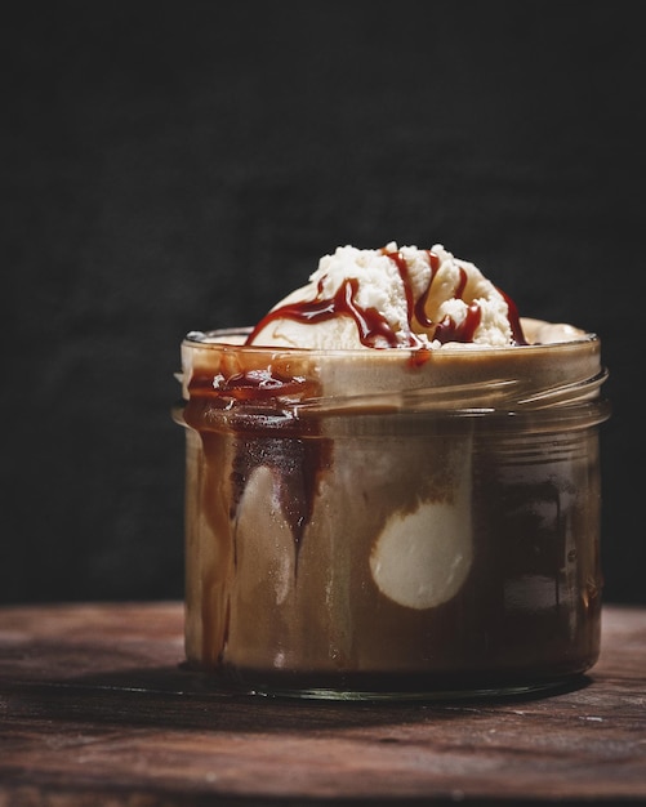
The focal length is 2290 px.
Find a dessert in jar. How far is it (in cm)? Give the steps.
Location: (392, 487)
Edge pixels: (373, 696), (415, 248)
Size in the image = √((415 - 373)² + (696 - 248)²) = 450 px
Actual size ≈ 8.8 cm
Distance from the camera = focal length × actual size / size in the image = 2290 × 8.8 / 450 = 44.8 cm
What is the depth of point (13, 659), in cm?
49.3
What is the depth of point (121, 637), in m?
0.52
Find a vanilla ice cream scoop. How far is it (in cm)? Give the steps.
Location: (392, 303)
Edge pixels: (258, 324), (508, 301)
Size in the image = √((508 - 258)² + (324 - 301)²) = 251 px
Actual size ≈ 5.1 cm
Distance from the camera = focal length × actual size / size in the image = 2290 × 5.1 / 251 = 46.5 cm
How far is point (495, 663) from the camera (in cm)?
44.5
